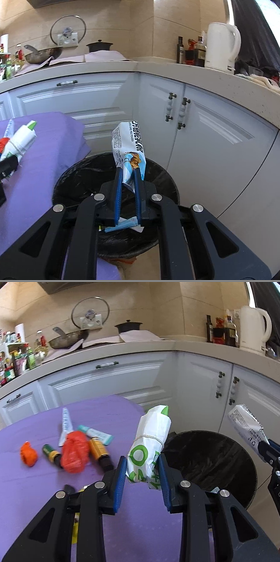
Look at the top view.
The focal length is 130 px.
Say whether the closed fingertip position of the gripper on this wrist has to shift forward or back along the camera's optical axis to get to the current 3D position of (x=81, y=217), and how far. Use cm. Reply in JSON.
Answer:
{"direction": "back", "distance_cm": 7.5}

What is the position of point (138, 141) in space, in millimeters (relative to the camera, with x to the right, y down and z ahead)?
(-2, 2, 147)

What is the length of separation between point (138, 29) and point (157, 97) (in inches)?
28.46

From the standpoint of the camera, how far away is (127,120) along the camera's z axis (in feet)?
2.804

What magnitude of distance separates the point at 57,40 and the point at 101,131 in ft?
2.952

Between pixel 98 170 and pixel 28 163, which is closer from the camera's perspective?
pixel 28 163

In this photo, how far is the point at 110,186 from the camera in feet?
0.293

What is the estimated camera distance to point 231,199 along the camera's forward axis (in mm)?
287

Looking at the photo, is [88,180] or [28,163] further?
[88,180]

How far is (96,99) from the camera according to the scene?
70.2 centimetres

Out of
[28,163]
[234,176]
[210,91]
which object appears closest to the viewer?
[28,163]

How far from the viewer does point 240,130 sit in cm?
25.7

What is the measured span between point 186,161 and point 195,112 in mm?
186

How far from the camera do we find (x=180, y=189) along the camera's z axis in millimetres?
541

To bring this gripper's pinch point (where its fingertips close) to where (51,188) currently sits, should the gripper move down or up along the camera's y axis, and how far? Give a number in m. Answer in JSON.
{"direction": "down", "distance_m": 0.040}

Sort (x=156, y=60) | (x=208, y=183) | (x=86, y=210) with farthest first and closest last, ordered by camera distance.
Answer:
1. (x=156, y=60)
2. (x=208, y=183)
3. (x=86, y=210)

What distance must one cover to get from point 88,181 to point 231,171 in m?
0.399

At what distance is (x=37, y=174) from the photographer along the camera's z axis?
0.168 meters

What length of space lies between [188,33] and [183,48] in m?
0.184

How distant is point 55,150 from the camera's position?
0.229 meters

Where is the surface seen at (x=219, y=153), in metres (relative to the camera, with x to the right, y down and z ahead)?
(0.229, 0.039, 0.331)

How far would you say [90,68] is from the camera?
1.909ft

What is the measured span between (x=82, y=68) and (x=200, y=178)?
0.724 metres

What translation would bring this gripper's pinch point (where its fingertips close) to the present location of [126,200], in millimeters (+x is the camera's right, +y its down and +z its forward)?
(-21, 119, 187)

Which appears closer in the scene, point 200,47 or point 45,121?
point 45,121

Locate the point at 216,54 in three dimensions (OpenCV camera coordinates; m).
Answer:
(0.332, -0.355, 0.404)

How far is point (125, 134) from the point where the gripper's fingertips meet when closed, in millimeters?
51
